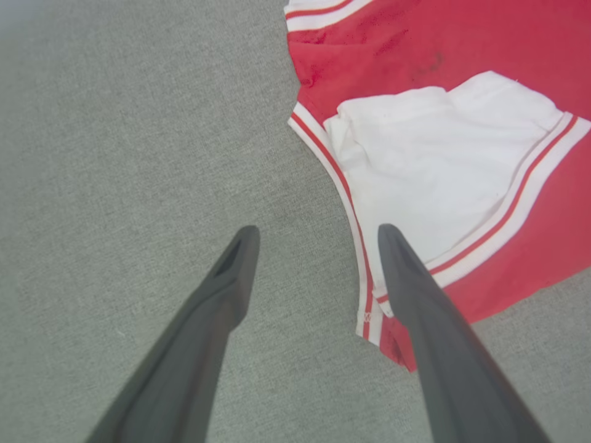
If you stretched a string from pixel (562,319) straight to pixel (522,381), how long would it be?
A straight line from pixel (562,319) to pixel (522,381) would be 4.9 centimetres long.
Tell me the distance between the camera and pixel (562,319).
In this image, the depth of pixel (562,319) is roughly 17.7 centimetres.
Between pixel (144,52) and pixel (109,338), how far is it?
The actual distance between pixel (109,338) and pixel (144,52) is close to 20.9 centimetres.
Tell me the distance between the camera and pixel (41,307).
The depth of pixel (41,307) is 23.2 centimetres.
Does pixel (522,381) lie farther from the camera than pixel (109,338)?
No
What depth would a depth sensor at the camera report for pixel (144,52)?
The distance between the lens and pixel (144,52) is 23.4 centimetres.
the depth at pixel (115,38)?
The distance from the camera to pixel (115,38) is 24.2 centimetres.
From where this photo was taken, how far away is pixel (391,131)?
Measured from the camera, pixel (391,131) is 18.3 centimetres away.
